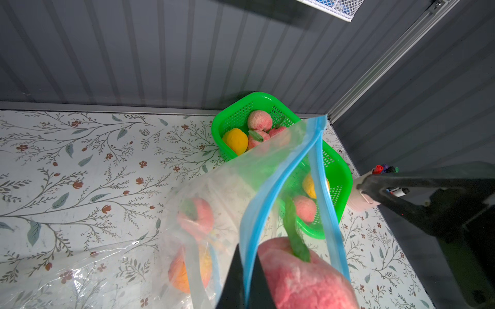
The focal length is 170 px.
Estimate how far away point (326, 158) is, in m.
0.528
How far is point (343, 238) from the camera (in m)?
0.496
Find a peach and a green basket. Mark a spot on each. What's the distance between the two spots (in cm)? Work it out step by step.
Peach: pixel (260, 121), depth ≈ 50.0 cm
Green basket: pixel (231, 118), depth ≈ 46.0 cm
Difference in the image plane ≈ 8.0 cm
Depth difference = 50.0 - 46.0 = 4.0 cm
Straight-line distance = sqrt(difference in the image plane^2 + depth difference^2) = sqrt(8.0^2 + 4.0^2) = 8.9 cm
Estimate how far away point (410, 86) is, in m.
0.562
